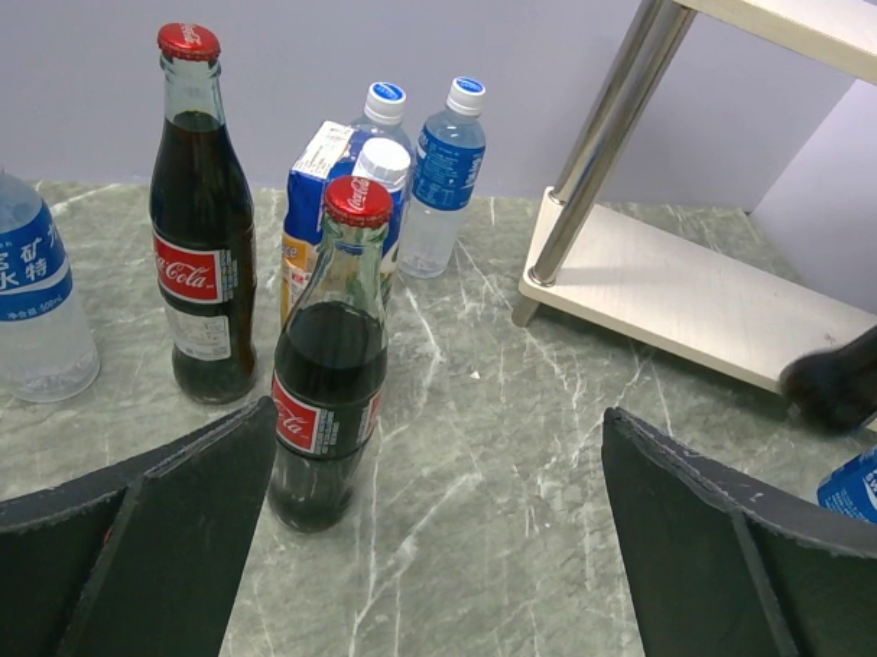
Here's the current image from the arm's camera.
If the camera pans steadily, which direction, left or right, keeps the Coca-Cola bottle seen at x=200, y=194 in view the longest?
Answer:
left
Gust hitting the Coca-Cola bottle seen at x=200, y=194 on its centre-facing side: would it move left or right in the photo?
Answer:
left
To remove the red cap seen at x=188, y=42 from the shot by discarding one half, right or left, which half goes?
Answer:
left
